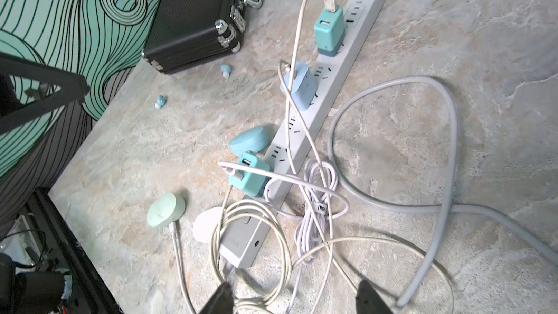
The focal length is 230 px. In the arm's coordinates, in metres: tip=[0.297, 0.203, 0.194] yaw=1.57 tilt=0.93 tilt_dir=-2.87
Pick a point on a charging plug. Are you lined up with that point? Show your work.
Charging plug: at (330, 25)
Going straight down, the gripper lands at: (348, 281)
Offset right in the picture: about 0.012 m (measured in the arm's xy plane; from this camera angle, the point appears left of the landing spot)
Offset up in the picture: about 0.281 m
Picture right, in the arm's axes = (cos(yaw), sin(yaw)) = (cos(1.57), sin(1.57)) = (0.001, 1.000)
Picture up, in the arm's axes = (-sin(yaw), cos(yaw)) = (-1.000, 0.001)
Move = offset right * picture right + offset up * picture up = 0.012 * (0.001, 1.000) + 0.281 * (-1.000, 0.001) = (-0.281, 0.012) m
Target = tip + move = (0.297, 0.203) + (-0.281, 0.012) = (0.016, 0.215) m
Length of the move = sqrt((-0.281)^2 + 0.012^2) = 0.281 m
Lined up (within 0.02 m)? 0.281 >= 0.02, so no
